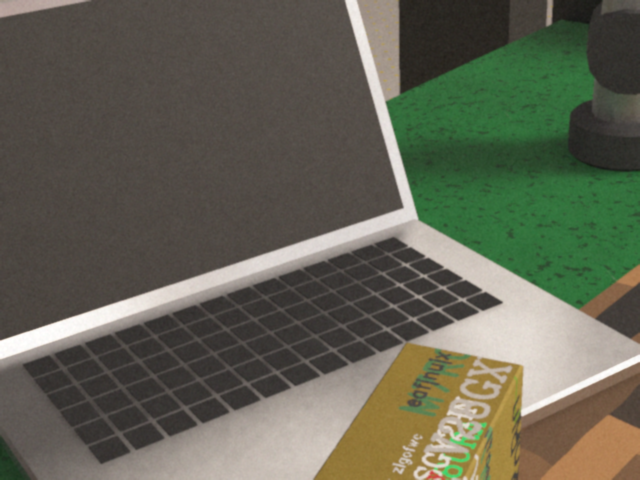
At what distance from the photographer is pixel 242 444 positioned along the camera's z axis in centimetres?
56.8

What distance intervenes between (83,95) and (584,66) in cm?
59.9

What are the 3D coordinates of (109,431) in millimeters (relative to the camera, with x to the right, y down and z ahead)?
(-109, 99, 581)

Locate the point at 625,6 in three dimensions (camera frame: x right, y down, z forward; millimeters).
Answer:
(228, -174, 842)

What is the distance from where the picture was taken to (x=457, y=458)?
29.6 cm

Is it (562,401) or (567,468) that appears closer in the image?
(567,468)

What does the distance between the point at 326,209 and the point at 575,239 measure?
0.18 m

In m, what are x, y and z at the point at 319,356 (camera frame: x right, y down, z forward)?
(0.000, 0.066, 0.637)

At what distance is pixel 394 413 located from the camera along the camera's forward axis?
0.32 meters

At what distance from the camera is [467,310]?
67.6 centimetres

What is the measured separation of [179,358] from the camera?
64.3 centimetres

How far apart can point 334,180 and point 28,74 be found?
0.21 metres

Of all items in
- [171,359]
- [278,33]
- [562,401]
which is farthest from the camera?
[278,33]

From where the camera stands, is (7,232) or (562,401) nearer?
(562,401)

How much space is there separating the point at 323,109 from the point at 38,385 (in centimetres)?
27.0

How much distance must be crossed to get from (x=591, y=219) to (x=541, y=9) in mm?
1131

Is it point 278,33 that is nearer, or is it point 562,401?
point 562,401

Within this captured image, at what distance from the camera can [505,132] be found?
968mm

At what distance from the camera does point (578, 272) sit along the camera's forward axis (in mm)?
742

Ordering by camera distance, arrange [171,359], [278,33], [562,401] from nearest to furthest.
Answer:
[562,401] → [171,359] → [278,33]

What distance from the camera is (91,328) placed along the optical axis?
676mm

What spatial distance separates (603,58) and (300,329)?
1.147 ft

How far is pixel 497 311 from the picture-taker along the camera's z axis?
0.68 m
